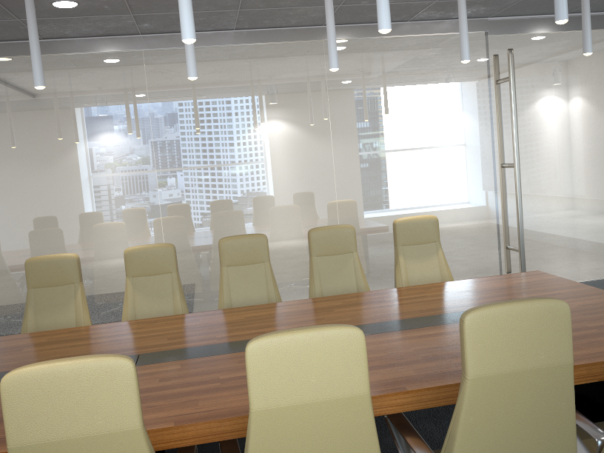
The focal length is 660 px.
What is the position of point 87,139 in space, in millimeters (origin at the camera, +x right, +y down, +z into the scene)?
(-2314, -940, 7172)

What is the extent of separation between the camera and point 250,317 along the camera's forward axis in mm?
4822

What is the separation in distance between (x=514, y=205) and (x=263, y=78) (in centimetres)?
342

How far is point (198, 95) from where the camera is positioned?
24.0 feet

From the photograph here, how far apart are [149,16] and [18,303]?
338cm

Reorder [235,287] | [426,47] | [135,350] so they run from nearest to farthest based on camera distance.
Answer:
[135,350] < [235,287] < [426,47]

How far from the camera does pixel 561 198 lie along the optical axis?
319 inches

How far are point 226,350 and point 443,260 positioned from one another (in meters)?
2.72

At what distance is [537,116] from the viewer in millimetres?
7956

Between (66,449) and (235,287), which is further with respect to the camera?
(235,287)

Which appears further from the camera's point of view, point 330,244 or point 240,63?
point 240,63

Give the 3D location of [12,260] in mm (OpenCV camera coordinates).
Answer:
(-3102, 369, 7165)

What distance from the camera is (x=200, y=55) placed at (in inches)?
286

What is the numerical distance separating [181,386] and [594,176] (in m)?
6.54

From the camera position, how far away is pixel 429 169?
306 inches

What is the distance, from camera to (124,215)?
730cm

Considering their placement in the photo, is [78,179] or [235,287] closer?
[235,287]

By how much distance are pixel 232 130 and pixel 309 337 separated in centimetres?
534

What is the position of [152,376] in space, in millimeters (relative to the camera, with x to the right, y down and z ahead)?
(-819, 824, 3645)

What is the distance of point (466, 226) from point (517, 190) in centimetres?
73

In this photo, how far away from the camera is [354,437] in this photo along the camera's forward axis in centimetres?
242

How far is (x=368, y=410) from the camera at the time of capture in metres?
2.40

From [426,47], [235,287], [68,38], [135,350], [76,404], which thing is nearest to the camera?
[76,404]
